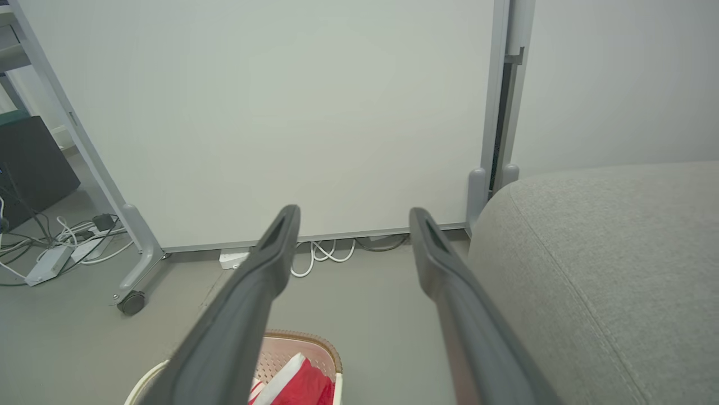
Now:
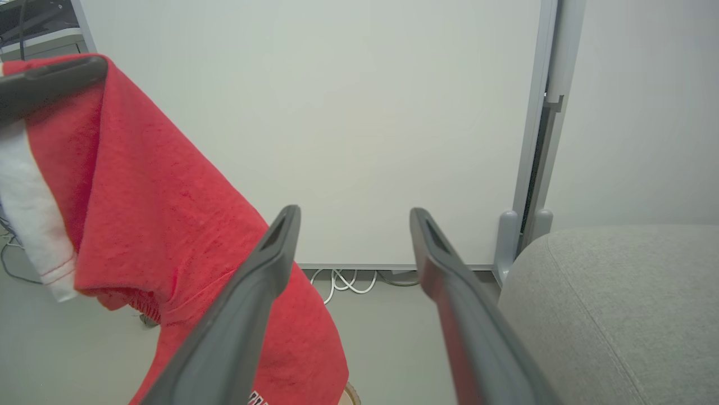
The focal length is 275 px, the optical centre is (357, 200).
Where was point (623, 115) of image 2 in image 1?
[582, 64]
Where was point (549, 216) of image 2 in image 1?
[516, 170]
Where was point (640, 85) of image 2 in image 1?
[597, 32]
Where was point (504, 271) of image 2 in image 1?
[473, 224]
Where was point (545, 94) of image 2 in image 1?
[506, 49]
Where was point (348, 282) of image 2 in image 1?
[327, 252]
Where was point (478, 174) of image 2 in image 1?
[445, 133]
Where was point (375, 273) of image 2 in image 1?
[353, 241]
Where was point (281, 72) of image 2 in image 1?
[234, 37]
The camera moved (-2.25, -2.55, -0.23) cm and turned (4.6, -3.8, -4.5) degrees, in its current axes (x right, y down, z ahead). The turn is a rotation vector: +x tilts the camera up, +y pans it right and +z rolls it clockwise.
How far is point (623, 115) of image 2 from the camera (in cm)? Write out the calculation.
Match in image 1: (582, 64)
Lens distortion: too large to triangulate
Estimated depth ≈ 52.8 cm
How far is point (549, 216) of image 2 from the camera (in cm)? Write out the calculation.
Match in image 1: (516, 170)
Lens distortion: small
Without the rotation = (516, 170) rotated by (-4.6, 3.8, 4.5) degrees = (542, 205)
Disparity in y = 205 - 216 = -11 px
Pixels from centre = 205 - 200 = 5 px
Depth = (focal length * move down - pixels from centre * move ahead) / disparity = (275 * (-2.55) - 5 * (-0.23)) / (-11) = (-701.25 - (-1.15)) / (-11) = -700.1 / (-11) = 63.6 cm
